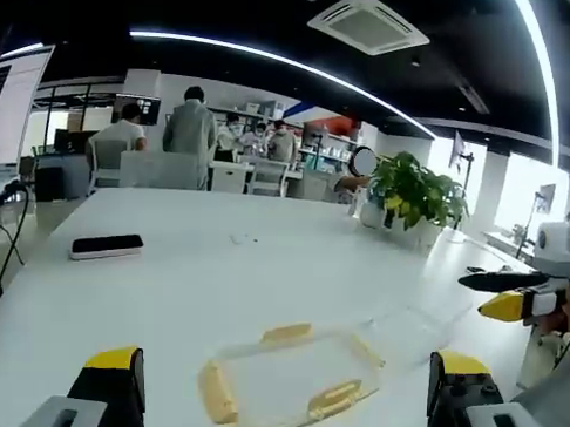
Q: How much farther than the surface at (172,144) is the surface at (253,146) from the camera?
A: ~3.00 metres
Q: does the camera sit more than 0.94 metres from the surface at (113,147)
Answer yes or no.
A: Yes
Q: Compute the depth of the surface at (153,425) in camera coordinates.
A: ~0.12 metres
